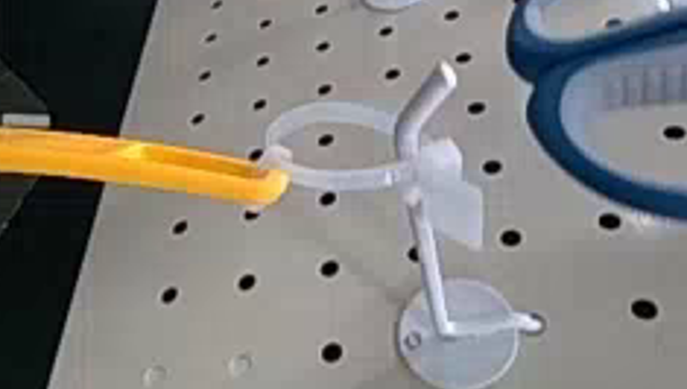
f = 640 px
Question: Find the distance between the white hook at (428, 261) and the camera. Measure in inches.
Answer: approx. 6.2 inches

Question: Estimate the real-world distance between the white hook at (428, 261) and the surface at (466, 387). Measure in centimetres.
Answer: approx. 4.3 centimetres

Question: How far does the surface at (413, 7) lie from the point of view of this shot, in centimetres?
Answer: approx. 28.8 centimetres

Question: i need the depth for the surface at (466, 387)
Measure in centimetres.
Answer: approx. 17.8 centimetres

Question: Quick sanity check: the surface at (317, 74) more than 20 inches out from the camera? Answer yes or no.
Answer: no

